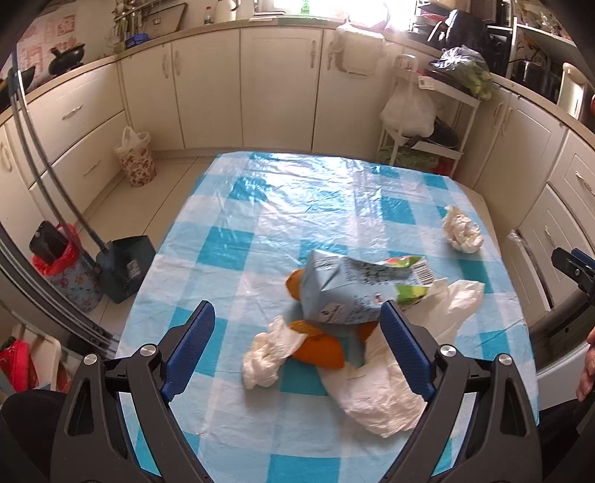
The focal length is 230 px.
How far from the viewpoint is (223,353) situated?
17.4cm

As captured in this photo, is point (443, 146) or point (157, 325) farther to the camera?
point (443, 146)

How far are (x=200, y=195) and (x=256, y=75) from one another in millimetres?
885

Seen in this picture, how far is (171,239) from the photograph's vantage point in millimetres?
254

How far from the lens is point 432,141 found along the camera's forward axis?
77.8 cm

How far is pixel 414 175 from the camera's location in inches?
15.13

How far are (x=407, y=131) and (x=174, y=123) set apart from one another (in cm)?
117.4

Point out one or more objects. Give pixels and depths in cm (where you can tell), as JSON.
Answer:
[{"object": "dustpan", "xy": [125, 268], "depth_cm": 64.6}, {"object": "crumpled tissue", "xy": [270, 355], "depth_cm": 15.9}, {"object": "blue-checked table", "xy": [231, 208], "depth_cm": 29.8}, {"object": "crushed light-blue carton", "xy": [350, 290], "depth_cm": 16.0}, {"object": "red-lined bin", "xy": [63, 268]}, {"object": "white plastic bag", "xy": [387, 379], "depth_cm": 14.9}]

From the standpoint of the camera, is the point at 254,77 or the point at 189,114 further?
the point at 189,114

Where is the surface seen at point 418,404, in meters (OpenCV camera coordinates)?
(0.104, 0.137, 0.136)

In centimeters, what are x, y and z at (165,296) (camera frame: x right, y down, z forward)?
(-13.3, 5.6, 20.3)

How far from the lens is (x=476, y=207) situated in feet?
2.126

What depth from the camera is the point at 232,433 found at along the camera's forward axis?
0.415 ft

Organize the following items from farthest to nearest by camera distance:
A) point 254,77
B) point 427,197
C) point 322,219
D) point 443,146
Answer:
point 254,77, point 443,146, point 427,197, point 322,219

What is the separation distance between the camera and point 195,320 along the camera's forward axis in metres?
0.092

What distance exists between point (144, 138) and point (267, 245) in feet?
3.697

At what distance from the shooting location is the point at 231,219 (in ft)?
0.934

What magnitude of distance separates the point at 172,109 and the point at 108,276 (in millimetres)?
927
